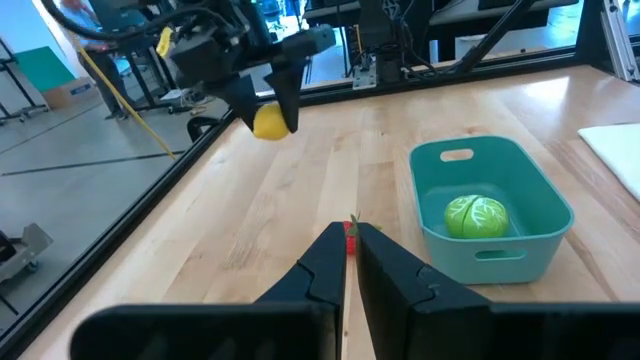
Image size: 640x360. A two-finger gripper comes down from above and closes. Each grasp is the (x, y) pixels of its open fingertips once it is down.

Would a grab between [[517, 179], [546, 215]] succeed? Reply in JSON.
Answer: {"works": false, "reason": "too_narrow"}

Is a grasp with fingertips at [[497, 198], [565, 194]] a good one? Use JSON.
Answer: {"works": true}

